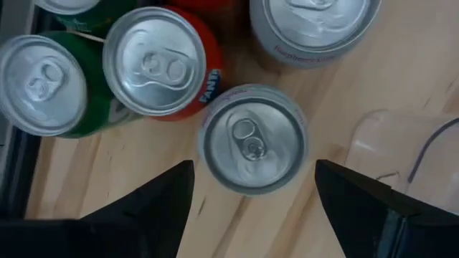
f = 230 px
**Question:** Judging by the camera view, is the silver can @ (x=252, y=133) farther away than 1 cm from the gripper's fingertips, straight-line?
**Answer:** yes

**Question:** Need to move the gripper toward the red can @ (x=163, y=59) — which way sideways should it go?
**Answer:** left

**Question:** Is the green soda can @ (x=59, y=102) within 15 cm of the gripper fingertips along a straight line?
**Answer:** yes

